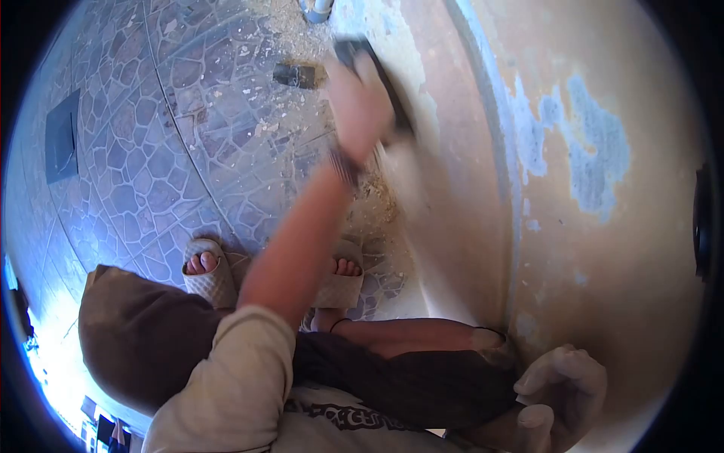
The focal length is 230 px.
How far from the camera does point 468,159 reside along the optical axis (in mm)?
179

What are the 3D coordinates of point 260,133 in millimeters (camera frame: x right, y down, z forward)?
(-163, -150, 345)

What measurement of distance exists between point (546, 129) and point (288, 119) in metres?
0.362

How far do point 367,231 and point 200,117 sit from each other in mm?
391

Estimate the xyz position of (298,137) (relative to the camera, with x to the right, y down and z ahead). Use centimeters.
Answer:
(-10.0, -14.3, 36.5)

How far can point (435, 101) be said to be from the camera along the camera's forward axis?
18.2 centimetres

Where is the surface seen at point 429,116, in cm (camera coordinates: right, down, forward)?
(7.2, -10.5, 20.4)

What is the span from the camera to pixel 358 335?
1.235ft

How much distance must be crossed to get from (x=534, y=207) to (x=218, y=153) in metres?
0.435

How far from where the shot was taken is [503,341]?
0.198 m

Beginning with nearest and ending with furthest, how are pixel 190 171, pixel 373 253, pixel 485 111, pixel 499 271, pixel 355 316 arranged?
pixel 485 111 → pixel 499 271 → pixel 190 171 → pixel 373 253 → pixel 355 316

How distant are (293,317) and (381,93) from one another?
0.818 ft

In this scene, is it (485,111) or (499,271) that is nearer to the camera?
(485,111)

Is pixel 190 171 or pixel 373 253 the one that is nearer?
pixel 190 171

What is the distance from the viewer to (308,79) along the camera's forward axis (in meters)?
0.312

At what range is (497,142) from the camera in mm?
141

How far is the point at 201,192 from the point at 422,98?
38.8cm

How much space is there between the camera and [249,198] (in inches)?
15.10

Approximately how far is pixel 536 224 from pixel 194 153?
1.564ft

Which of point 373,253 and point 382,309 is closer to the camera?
point 373,253

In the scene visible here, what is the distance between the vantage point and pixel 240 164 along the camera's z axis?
14.06 inches

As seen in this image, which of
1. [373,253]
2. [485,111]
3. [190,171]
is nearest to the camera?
[485,111]

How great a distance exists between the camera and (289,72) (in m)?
0.311
